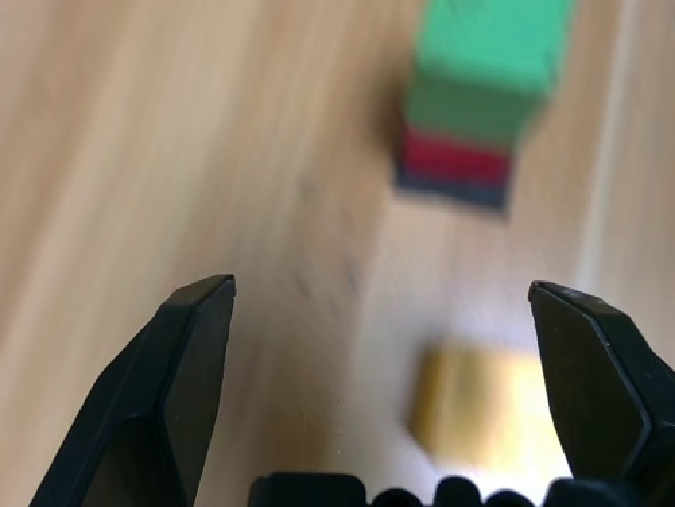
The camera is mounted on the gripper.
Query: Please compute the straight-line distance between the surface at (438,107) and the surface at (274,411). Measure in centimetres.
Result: ~12.6 centimetres
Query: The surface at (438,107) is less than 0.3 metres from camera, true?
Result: yes
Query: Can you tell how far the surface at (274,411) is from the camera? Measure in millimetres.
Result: Roughly 201 millimetres from the viewpoint.
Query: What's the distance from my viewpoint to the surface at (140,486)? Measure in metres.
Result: The surface at (140,486) sits about 0.078 metres away.
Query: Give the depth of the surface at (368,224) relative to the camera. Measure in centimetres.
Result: Depth: 21.7 centimetres.
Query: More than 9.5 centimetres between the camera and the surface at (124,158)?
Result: yes
